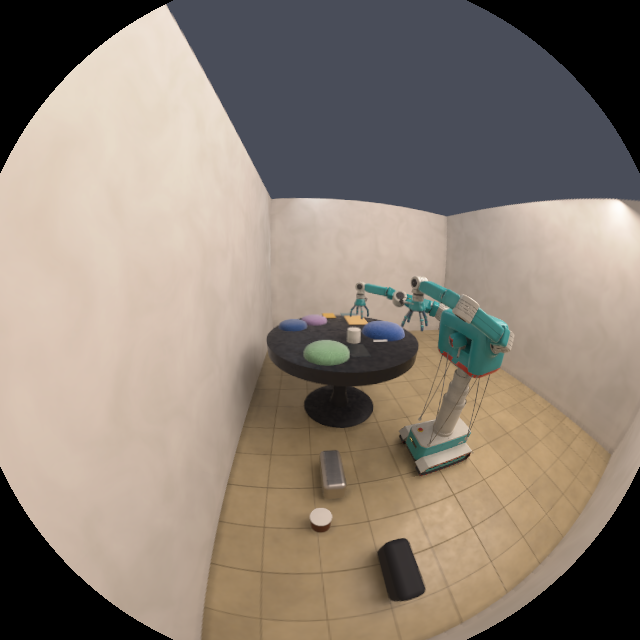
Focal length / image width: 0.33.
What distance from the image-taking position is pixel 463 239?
3.111m

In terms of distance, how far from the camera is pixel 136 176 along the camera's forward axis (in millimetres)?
380

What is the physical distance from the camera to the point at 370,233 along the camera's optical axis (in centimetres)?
350.2

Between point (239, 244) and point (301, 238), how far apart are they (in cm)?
195.8

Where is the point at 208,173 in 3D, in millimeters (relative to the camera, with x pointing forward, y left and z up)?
(886, 634, 833)

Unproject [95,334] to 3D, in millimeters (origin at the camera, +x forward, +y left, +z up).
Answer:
(322, 574, -37)

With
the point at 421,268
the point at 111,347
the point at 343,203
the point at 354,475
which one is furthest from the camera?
the point at 421,268

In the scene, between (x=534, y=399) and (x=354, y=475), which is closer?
(x=354, y=475)

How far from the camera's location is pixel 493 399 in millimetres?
1734

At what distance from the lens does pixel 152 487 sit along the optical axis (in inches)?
15.55

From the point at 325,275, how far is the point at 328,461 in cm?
303.1

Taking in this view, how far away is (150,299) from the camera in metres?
0.578

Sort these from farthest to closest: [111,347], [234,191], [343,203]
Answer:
[343,203] > [234,191] > [111,347]

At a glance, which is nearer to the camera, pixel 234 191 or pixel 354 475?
pixel 354 475

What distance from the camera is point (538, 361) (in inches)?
64.86

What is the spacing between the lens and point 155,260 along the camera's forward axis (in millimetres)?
590

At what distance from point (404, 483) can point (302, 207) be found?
3.863m

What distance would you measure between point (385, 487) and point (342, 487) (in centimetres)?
34.9

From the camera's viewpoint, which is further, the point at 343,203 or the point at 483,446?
the point at 343,203

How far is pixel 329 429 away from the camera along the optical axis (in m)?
1.624

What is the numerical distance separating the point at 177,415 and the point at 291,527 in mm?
886

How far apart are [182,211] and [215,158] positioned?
53.9 centimetres

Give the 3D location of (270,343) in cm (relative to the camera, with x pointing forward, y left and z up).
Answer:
(153.3, 36.6, -17.4)
